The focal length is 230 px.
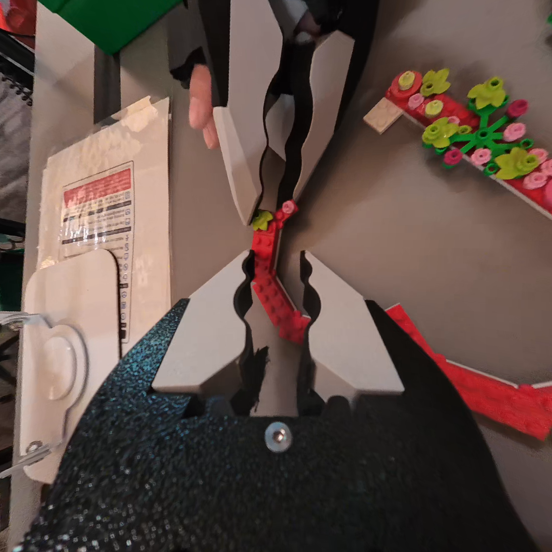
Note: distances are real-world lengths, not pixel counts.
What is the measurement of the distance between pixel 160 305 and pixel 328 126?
0.614ft

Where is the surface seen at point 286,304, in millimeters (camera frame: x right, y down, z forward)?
(7, 19, 149)

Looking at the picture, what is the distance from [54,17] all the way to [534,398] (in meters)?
0.650

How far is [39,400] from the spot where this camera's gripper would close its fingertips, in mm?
309

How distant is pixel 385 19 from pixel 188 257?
216 mm

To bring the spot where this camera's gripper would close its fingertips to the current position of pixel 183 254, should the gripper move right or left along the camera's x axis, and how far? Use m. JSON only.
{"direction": "left", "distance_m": 0.080}

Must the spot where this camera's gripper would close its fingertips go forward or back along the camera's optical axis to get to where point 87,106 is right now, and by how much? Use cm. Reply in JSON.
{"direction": "forward", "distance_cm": 12.7}

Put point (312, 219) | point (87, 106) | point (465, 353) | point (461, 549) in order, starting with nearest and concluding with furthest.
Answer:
point (461, 549), point (465, 353), point (312, 219), point (87, 106)

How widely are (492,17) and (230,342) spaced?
22.0 cm

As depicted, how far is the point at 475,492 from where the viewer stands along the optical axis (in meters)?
0.045

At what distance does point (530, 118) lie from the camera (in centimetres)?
11.9

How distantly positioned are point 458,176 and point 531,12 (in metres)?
0.090

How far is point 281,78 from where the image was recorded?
5.46 inches

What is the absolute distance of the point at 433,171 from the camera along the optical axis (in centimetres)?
13.4

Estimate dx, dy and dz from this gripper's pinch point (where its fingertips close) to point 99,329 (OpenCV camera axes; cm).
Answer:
(-17.2, 6.8, 7.4)

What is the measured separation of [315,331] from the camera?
80 mm

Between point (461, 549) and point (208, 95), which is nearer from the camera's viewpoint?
point (461, 549)

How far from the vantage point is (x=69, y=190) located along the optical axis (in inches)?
10.81

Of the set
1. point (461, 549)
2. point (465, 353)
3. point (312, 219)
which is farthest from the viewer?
point (312, 219)

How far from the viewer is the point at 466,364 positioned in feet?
0.393

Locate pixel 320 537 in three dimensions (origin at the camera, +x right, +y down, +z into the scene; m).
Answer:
(0.007, 0.043, 0.038)

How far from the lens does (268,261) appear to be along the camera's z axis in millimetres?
153

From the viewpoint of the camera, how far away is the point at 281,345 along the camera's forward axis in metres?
0.159

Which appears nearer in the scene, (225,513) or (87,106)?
(225,513)

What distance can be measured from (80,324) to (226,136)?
9.73 inches

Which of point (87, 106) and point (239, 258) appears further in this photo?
point (87, 106)

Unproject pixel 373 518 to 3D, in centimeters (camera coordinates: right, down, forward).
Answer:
(1.7, 4.1, 4.0)
